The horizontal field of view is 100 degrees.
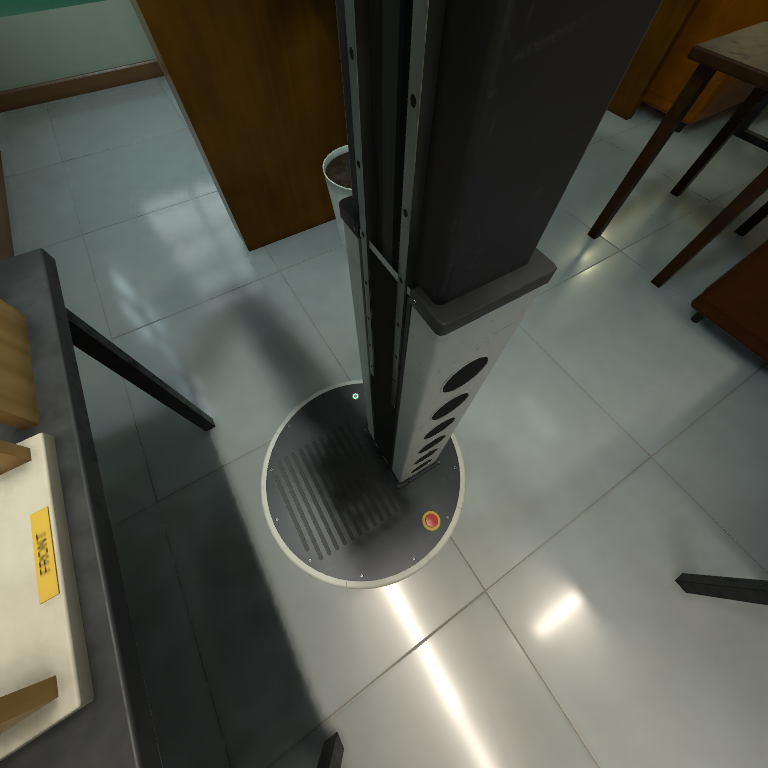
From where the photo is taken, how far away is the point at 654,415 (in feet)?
4.152

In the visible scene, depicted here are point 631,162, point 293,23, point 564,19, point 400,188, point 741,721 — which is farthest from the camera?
point 631,162

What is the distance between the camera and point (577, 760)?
0.826 meters

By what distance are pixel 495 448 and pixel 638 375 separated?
730 mm

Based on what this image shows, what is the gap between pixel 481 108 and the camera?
0.457ft

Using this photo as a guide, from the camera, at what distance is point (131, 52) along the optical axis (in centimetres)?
241.6

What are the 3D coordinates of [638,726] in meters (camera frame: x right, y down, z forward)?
(0.685, 0.922, 0.856)

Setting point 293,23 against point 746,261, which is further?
point 746,261

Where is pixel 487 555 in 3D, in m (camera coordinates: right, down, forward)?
(0.338, 0.560, 1.038)

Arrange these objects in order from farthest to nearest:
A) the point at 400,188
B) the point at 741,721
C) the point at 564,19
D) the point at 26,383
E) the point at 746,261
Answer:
the point at 746,261, the point at 741,721, the point at 26,383, the point at 400,188, the point at 564,19

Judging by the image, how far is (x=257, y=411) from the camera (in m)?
1.261

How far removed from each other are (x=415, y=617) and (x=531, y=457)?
0.666 m

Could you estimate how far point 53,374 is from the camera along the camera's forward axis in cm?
47.1

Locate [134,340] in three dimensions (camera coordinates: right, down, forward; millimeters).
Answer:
(-1108, -193, 1412)

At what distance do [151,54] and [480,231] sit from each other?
3.841 meters

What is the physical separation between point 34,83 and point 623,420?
4.292m

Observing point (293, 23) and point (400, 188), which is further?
point (293, 23)

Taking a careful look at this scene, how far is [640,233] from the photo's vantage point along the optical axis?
175.7 cm

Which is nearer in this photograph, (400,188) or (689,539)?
(400,188)

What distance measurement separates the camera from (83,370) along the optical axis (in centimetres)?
134.1

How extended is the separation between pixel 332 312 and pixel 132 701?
1.344m

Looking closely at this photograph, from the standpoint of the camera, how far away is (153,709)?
2.836ft

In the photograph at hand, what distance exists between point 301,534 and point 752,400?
5.945ft
